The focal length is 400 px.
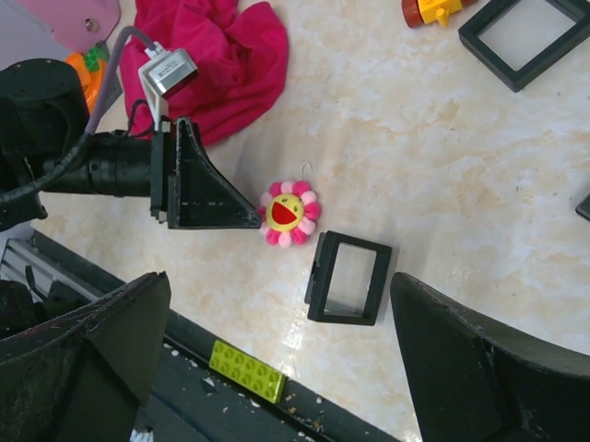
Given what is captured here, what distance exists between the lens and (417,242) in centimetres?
34.3

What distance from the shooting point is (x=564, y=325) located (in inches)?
11.01

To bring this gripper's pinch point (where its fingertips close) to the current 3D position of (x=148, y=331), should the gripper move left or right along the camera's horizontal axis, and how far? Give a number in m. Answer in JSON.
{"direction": "left", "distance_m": 0.039}

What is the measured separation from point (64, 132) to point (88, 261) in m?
0.34

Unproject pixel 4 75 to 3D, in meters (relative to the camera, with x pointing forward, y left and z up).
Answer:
(0.293, 0.219, 0.110)

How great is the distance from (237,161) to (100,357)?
39.0cm

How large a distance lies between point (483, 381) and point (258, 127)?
0.41 metres

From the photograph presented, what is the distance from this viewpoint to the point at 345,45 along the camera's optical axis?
41.4 centimetres

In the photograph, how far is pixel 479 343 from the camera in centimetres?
8.2

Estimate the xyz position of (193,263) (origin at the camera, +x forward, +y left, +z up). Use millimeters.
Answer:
(479, 123, -52)

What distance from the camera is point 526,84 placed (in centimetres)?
31.6

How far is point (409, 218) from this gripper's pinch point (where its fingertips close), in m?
0.23

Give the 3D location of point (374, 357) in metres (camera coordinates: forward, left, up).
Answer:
(0.346, -0.069, -0.119)

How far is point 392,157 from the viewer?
0.37 metres

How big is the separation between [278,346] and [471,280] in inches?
7.59

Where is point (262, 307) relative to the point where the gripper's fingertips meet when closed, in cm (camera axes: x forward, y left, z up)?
(26.8, 2.8, -6.9)

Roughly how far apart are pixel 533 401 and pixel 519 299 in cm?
26.8

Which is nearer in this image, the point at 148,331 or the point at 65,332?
the point at 65,332

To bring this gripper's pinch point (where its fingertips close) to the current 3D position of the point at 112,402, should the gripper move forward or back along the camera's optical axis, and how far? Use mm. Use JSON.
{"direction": "back", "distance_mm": 50}

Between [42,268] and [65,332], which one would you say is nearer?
[65,332]

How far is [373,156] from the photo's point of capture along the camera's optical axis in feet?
1.24

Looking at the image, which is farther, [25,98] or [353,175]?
[353,175]

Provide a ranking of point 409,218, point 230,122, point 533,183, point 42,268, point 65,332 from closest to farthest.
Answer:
1. point 65,332
2. point 533,183
3. point 409,218
4. point 230,122
5. point 42,268

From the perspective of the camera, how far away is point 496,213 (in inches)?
12.36

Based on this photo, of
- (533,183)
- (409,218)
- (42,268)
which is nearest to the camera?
(533,183)

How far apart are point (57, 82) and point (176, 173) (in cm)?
11.3

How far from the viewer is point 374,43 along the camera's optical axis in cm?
39.6
